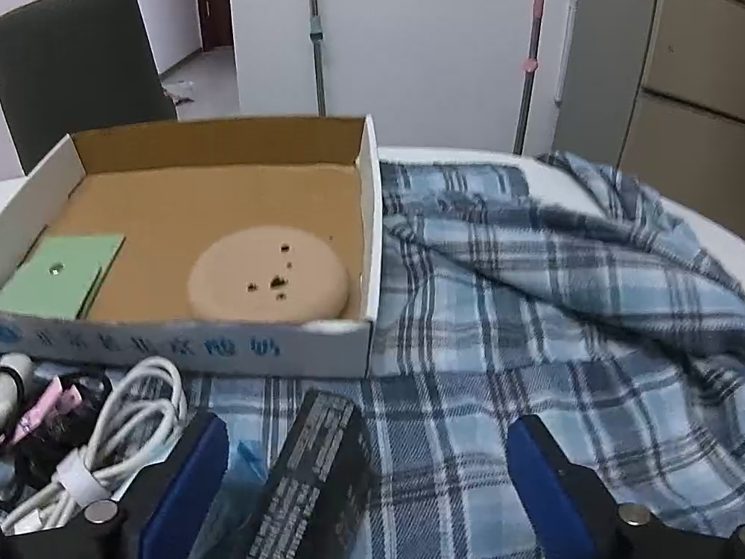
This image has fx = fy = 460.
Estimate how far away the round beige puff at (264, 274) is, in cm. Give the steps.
Physical size: about 8.0 cm
Edge pixels: (190, 274), (347, 274)
Size in pixels = 347 - 190 = 157 px
Depth = focal length * physical size / size in pixels = 460 * 8.0 / 157 = 23.4 cm
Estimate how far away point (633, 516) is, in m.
0.07
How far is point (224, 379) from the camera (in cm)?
19.9
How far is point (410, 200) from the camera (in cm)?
29.5
